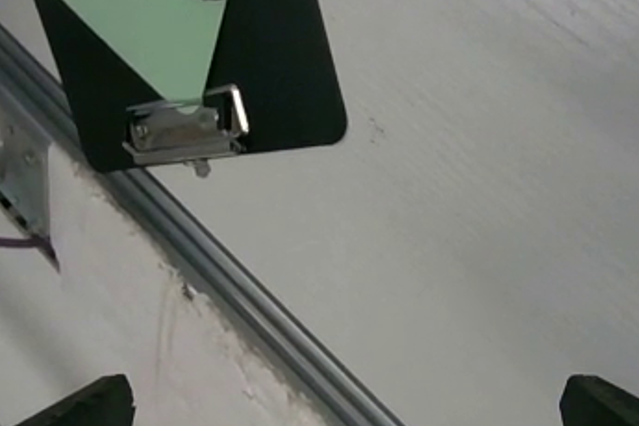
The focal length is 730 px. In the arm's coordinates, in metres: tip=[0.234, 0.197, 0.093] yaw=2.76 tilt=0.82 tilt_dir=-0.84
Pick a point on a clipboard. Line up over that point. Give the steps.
Clipboard: pixel (202, 63)
Going straight down, the gripper lands at: (593, 229)
Error right in the picture ≈ -0.182 m
Error up in the picture ≈ 0.023 m
Picture right, in the arm's axes = (cos(yaw), sin(yaw)) = (cos(2.76), sin(2.76)) = (-0.928, 0.372)
Picture up, in the arm's axes = (-sin(yaw), cos(yaw)) = (-0.372, -0.928)
Move = error right × picture right + error up × picture up = -0.182 × (-0.928, 0.372) + 0.023 × (-0.372, -0.928) = (0.160, -0.089) m
Goal = tip + move = (0.234, 0.197) + (0.160, -0.089) = (0.394, 0.108) m
Distance to move = √(0.160² + (-0.089)²) = 0.183 m
Lined up already (within 0.02 m)? 0.183 ≥ 0.02, so no
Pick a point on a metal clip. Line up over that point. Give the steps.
Metal clip: pixel (169, 132)
Going straight down, the gripper lands at: (593, 229)
Error right in the picture ≈ -0.213 m
Error up in the picture ≈ -0.014 m (as if seen from straight overhead; perspective puts the point's pixel above the landing spot)
Picture right, in the arm's axes = (cos(yaw), sin(yaw)) = (cos(2.76), sin(2.76)) = (-0.928, 0.372)
Picture up, in the arm's axes = (-sin(yaw), cos(yaw)) = (-0.372, -0.928)
Move = error right × picture right + error up × picture up = -0.213 × (-0.928, 0.372) + (-0.014) × (-0.372, -0.928) = (0.203, -0.066) m
Goal = tip + move = (0.234, 0.197) + (0.203, -0.066) = (0.437, 0.131) m
Distance to move = √(0.203² + (-0.066)²) = 0.213 m
Lined up already (within 0.02 m)? 0.213 ≥ 0.02, so no
